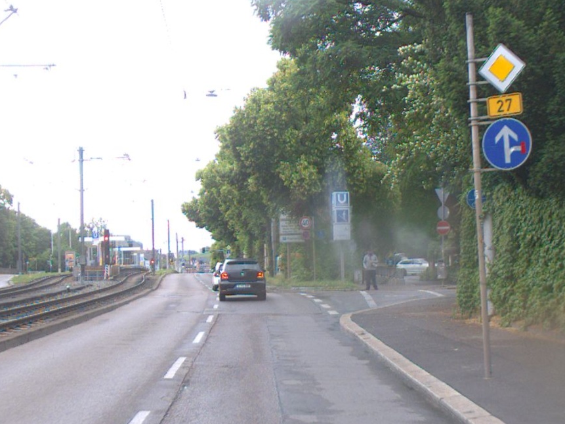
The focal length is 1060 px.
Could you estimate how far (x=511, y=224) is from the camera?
66.1ft

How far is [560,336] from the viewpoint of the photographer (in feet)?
57.0

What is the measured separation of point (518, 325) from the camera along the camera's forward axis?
19819mm

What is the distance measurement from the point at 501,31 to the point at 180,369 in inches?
259

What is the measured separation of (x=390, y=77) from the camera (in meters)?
28.9

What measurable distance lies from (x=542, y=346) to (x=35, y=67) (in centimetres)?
1521

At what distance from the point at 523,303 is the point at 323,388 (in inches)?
318

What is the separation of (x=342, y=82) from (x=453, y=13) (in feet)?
39.9

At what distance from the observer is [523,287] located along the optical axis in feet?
65.3

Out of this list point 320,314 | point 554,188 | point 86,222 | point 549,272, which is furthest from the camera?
point 86,222

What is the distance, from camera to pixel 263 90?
65.9m

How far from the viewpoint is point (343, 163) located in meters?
53.0

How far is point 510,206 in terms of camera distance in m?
20.7

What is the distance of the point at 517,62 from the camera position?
12.8 meters

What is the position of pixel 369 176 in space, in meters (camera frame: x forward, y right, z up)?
(53.40, 4.39, 1.70)

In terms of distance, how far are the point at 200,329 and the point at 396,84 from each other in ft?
28.7

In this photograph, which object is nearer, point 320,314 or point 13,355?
point 13,355

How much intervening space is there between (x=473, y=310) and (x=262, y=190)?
4192 centimetres

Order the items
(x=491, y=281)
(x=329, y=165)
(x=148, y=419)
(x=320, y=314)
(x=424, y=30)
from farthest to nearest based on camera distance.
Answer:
(x=329, y=165) > (x=320, y=314) > (x=491, y=281) > (x=424, y=30) > (x=148, y=419)

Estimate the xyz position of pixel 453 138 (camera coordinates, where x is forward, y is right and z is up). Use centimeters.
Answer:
(2251, 362, 149)

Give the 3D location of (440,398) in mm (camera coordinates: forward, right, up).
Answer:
(11869, 1784, -1997)

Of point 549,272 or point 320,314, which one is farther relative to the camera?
point 320,314

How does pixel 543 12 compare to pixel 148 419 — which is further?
pixel 543 12
